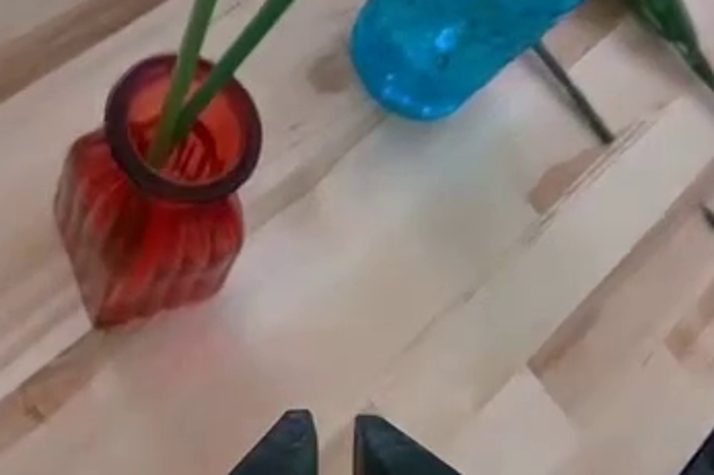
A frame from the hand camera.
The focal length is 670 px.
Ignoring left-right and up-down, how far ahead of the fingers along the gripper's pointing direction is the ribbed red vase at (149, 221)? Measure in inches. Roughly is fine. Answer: Roughly 3 inches.
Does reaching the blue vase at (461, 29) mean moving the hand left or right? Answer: Right.
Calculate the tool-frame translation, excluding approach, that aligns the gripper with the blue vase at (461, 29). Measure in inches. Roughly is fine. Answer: You'd move 2 inches right and 3 inches up.
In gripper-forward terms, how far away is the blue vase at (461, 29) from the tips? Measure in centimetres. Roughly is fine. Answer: Roughly 17 centimetres.
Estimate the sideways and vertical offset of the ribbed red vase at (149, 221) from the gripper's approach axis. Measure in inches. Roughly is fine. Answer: Left 2 inches, up 1 inch.
